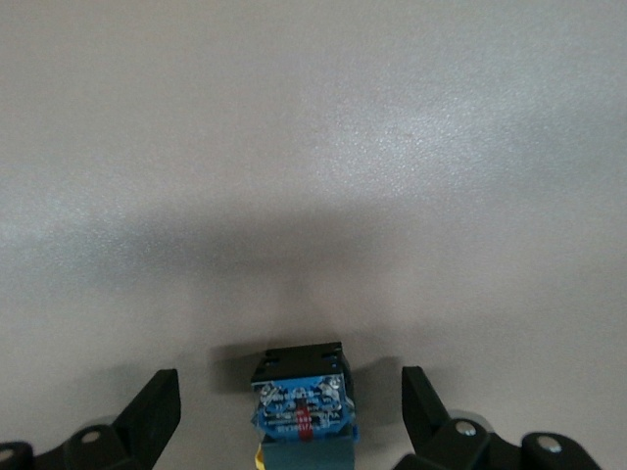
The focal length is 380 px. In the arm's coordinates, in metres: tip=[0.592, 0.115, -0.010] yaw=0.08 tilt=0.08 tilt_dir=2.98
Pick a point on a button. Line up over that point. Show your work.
Button: pixel (299, 397)
Where the gripper would land: (290, 374)
Gap right in the picture: about 0.008 m
Gap up in the picture: about 0.006 m, after correcting for the viewing angle (in raw pixels, the point is below the landing spot)
Picture right, in the arm's axes = (cos(yaw), sin(yaw)) = (cos(0.08), sin(0.08)) = (0.997, 0.080)
Picture up, in the arm's axes = (-sin(yaw), cos(yaw)) = (-0.080, 0.997)
Move = gap right * picture right + gap up * picture up = 0.008 * (0.997, 0.080) + 0.006 * (-0.080, 0.997) = (0.007, 0.007) m
Target = tip + move = (0.592, 0.115) + (0.007, 0.007) = (0.599, 0.122) m
Length of the move = sqrt(0.007^2 + 0.007^2) = 0.010 m
Lined up to begin with (within 0.02 m)? 0.010 < 0.02, so yes
